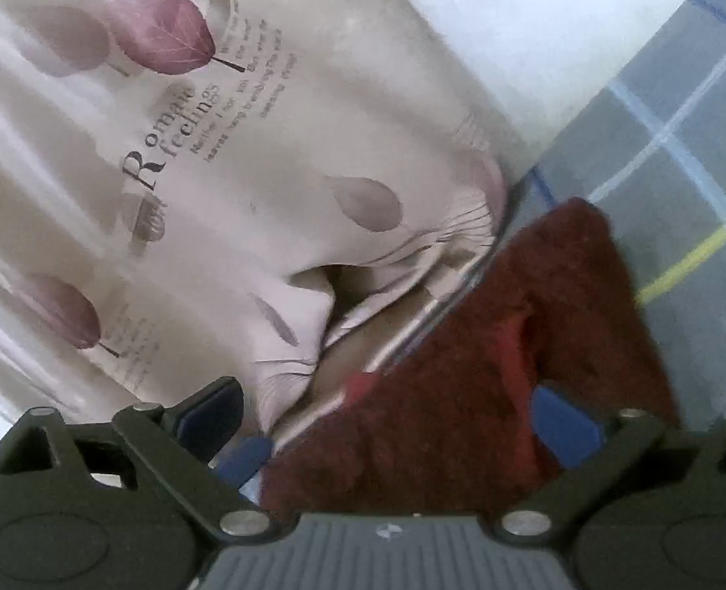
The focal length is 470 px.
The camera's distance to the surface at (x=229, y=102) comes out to 0.424 m.
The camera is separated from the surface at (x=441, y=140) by 0.401 m.
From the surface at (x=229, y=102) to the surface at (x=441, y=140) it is 0.206 m.
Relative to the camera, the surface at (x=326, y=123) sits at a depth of 0.430 m.
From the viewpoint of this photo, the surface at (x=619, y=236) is 0.269 m away.
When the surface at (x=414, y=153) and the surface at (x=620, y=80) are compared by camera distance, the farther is the surface at (x=414, y=153).
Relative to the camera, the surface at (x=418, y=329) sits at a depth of 0.466 m.
